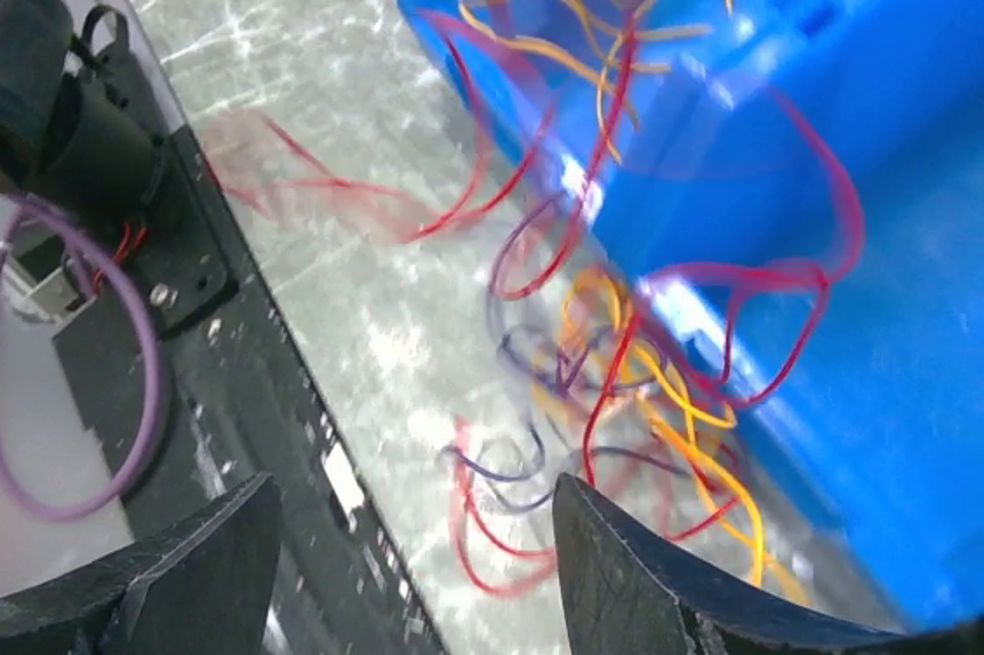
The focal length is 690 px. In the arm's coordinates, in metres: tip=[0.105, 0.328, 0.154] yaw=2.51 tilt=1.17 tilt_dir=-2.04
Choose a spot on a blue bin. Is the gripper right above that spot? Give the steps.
Blue bin: at (869, 436)
Where the gripper would land: (553, 537)
Gap right in the picture ≈ 0.115 m
Gap up in the picture ≈ 0.032 m
Picture right, in the arm's axes = (cos(yaw), sin(yaw)) = (cos(2.51), sin(2.51)) = (-0.807, 0.590)
Picture up, in the arm's axes = (-sin(yaw), cos(yaw)) = (-0.590, -0.807)
Move = gap right × picture right + gap up × picture up = 0.115 × (-0.807, 0.590) + 0.032 × (-0.590, -0.807) = (-0.112, 0.042) m
Target = tip + move = (0.105, 0.328) + (-0.112, 0.042) = (-0.007, 0.370) m
Distance to move = √((-0.112)² + 0.042²) = 0.120 m
Lined up (within 0.02 m)? 0.120 ≥ 0.02, so no
